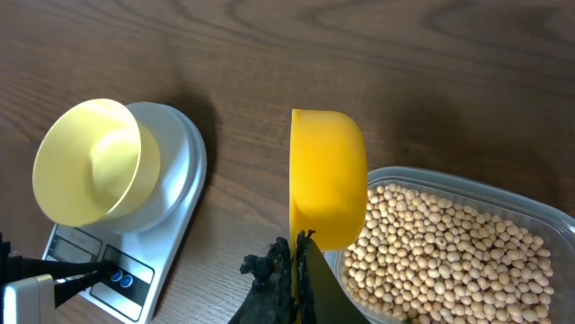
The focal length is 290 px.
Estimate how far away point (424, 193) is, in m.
0.217
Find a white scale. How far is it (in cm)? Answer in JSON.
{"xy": [135, 239], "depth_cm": 29.8}
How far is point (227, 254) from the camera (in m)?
0.295
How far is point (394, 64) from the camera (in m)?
0.304
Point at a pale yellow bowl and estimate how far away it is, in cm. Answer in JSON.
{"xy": [96, 165], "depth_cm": 31.1}
